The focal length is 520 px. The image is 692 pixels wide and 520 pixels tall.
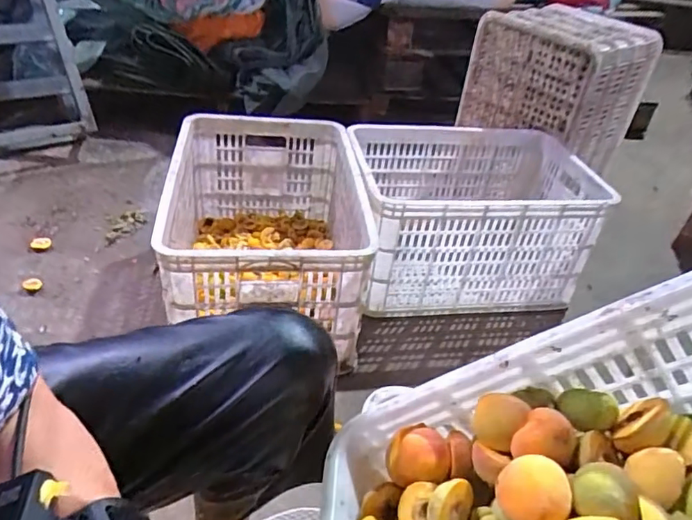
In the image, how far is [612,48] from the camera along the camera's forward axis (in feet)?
3.822

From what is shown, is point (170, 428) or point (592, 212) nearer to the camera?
point (170, 428)

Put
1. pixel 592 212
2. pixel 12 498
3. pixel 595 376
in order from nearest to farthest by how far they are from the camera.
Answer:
pixel 12 498, pixel 595 376, pixel 592 212

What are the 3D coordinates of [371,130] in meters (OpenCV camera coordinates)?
(0.058, -0.295, 1.193)

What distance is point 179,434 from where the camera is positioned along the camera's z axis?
1.341 ft

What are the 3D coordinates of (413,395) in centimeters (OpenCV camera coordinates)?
(6.3, 12.6, 49.0)

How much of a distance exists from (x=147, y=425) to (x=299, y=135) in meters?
0.870

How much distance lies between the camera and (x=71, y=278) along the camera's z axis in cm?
108.5

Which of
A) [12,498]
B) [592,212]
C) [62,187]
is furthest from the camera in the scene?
[62,187]

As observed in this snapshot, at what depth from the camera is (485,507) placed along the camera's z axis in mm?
424

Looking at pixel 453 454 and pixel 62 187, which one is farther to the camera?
pixel 62 187

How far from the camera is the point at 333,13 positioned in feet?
5.431

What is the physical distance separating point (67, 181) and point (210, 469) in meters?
1.174

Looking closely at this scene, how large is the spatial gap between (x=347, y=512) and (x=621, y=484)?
225mm

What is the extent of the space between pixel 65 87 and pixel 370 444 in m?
1.365

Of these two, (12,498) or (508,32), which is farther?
(508,32)

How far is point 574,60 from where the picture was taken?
1.134 meters

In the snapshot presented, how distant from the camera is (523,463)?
0.407 meters

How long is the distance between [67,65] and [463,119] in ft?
3.544

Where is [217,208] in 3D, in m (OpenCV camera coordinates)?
(-0.309, -0.125, 1.262)

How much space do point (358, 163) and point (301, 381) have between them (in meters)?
0.662

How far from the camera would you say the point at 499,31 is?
4.167 feet

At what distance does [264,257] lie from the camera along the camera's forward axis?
791mm
